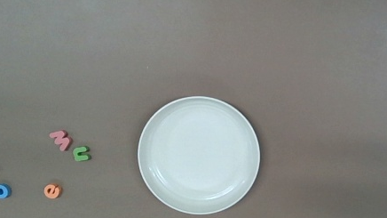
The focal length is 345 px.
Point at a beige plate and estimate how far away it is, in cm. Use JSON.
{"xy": [199, 155], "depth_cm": 57.9}
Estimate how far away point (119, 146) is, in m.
0.59
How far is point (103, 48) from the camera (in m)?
0.56
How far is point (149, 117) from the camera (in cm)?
57.7
